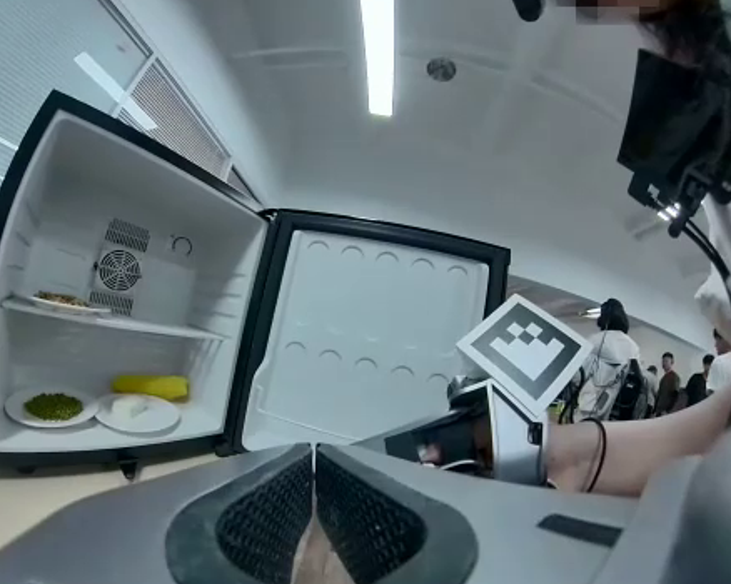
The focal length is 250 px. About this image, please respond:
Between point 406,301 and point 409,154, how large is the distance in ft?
10.06

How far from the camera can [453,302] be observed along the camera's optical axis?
16.21 inches

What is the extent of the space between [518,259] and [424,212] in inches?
47.80

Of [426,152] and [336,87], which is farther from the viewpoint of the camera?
[426,152]

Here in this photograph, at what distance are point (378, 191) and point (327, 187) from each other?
60.7 cm

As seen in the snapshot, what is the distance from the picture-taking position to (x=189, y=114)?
134.5cm

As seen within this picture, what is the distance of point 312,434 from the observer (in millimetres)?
352

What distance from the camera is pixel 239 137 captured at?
2.03m

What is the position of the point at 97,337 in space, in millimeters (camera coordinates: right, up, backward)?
(-502, -78, -307)

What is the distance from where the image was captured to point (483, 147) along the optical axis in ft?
9.36

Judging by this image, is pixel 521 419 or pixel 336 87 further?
pixel 336 87

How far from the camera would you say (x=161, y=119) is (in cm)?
112.4

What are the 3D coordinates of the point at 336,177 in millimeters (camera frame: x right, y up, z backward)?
(-320, 1413, -2990)

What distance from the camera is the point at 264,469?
7.0 centimetres

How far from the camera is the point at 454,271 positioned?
0.42 metres

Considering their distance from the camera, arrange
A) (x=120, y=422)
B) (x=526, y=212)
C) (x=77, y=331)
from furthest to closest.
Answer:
1. (x=526, y=212)
2. (x=77, y=331)
3. (x=120, y=422)

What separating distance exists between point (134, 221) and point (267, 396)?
0.44 metres

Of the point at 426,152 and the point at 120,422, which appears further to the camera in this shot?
the point at 426,152

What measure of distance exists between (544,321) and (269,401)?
39.3 centimetres

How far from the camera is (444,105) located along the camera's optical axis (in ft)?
7.91

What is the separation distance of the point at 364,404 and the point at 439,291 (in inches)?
8.61

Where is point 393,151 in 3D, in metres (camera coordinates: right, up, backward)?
(0.379, 1.712, -2.949)

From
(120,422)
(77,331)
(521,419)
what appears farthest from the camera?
(77,331)
